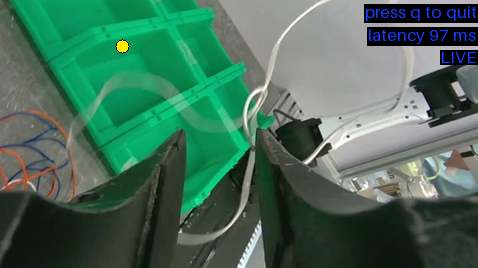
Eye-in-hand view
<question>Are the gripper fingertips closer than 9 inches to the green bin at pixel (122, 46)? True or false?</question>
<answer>False.</answer>
